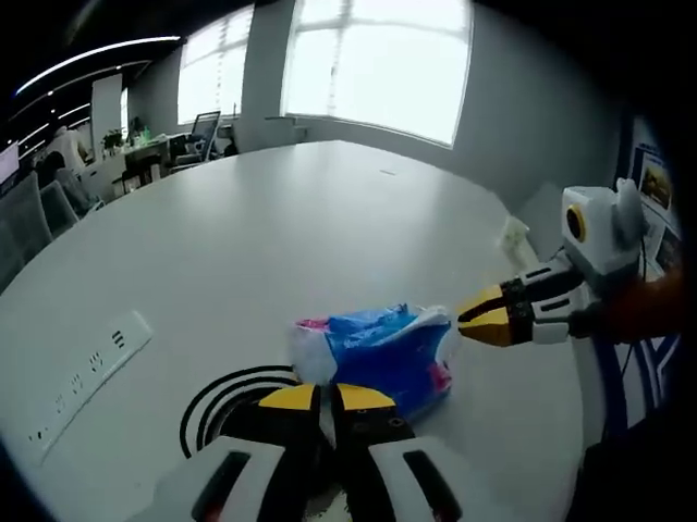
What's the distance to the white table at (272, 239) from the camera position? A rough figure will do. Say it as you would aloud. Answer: Three hundred forty-six millimetres
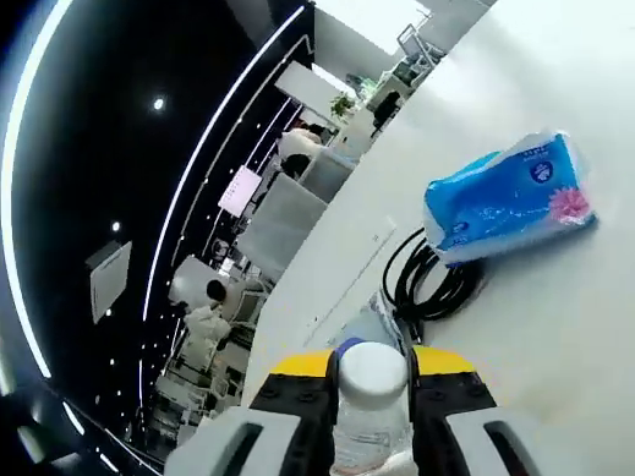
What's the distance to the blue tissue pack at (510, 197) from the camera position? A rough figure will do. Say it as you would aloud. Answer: One hundred sixty-two millimetres
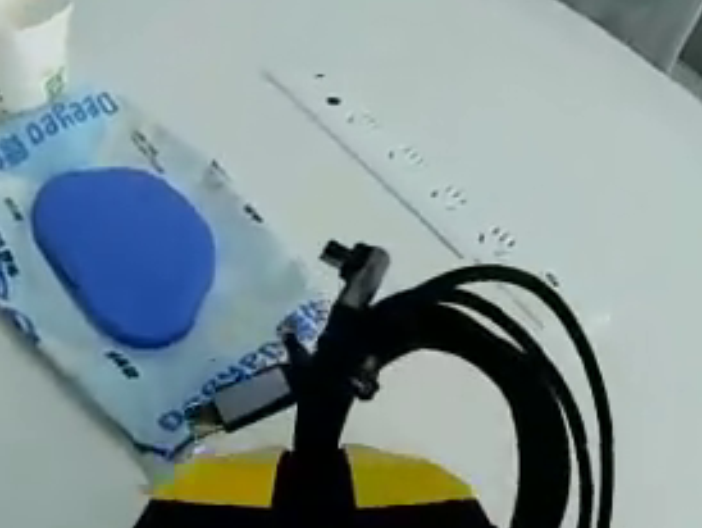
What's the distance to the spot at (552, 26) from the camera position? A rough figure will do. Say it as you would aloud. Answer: Six hundred eighty-three millimetres
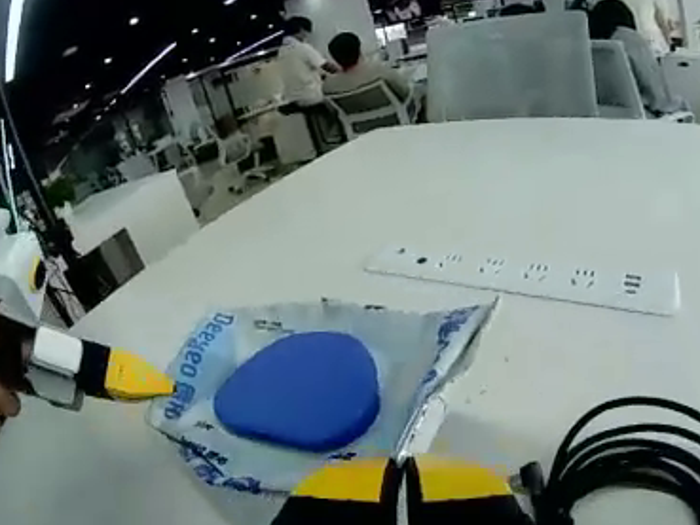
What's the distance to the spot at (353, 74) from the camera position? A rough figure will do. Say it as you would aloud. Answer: Two thousand six hundred thirty-five millimetres
